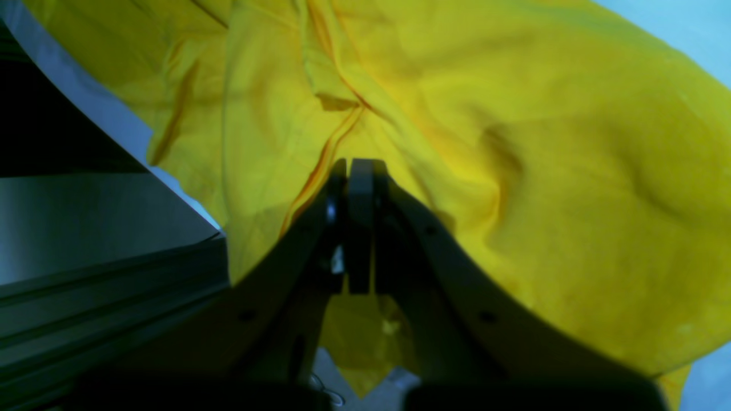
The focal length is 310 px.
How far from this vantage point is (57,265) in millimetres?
1496

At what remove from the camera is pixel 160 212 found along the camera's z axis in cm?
117.4

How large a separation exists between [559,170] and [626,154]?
0.021 metres

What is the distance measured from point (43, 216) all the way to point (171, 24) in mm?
1965

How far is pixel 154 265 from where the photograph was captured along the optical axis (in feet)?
0.844

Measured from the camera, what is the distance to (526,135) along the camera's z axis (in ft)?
0.401

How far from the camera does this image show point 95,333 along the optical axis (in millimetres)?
201

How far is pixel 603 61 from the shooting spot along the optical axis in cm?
11.3

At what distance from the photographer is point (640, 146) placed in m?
0.108

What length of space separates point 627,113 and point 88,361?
1.065 feet

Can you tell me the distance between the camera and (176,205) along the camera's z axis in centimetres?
113.7

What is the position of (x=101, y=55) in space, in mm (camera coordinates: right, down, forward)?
(-186, -106, 217)

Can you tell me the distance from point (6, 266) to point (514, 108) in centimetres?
259.0

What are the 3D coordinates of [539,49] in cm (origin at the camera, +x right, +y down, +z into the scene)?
(6.7, -6.0, 12.0)

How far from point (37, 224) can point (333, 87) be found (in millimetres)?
2133

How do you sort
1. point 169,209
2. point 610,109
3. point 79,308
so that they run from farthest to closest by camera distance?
1. point 169,209
2. point 79,308
3. point 610,109

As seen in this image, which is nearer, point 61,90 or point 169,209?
point 61,90

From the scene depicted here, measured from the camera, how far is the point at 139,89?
0.206m

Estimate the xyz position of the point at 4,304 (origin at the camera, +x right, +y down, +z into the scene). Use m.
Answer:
(-0.217, 0.059, 0.183)

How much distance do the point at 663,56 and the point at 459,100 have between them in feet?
0.226

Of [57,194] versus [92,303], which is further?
[57,194]

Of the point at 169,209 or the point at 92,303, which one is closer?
the point at 92,303

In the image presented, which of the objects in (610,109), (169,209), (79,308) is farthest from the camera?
(169,209)
